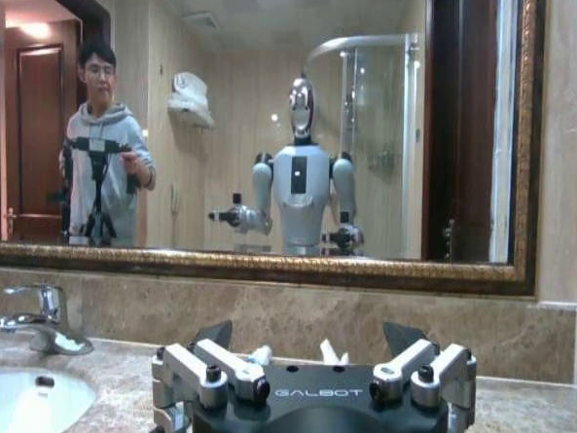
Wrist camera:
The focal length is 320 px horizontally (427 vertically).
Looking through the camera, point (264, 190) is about 1464mm away.
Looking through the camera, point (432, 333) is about 656mm away.
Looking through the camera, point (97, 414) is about 512mm away.
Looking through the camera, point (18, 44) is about 1933mm away.
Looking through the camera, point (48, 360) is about 699mm away.
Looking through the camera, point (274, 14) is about 2303mm away.
